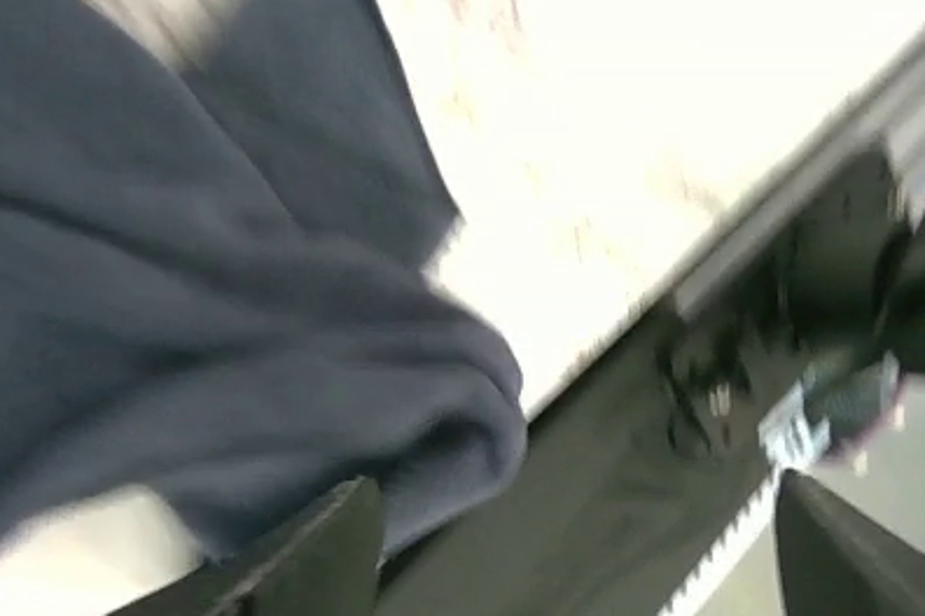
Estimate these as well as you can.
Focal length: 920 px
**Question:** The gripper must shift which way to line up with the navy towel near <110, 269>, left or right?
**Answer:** left

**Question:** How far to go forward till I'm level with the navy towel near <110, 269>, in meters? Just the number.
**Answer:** 0.104

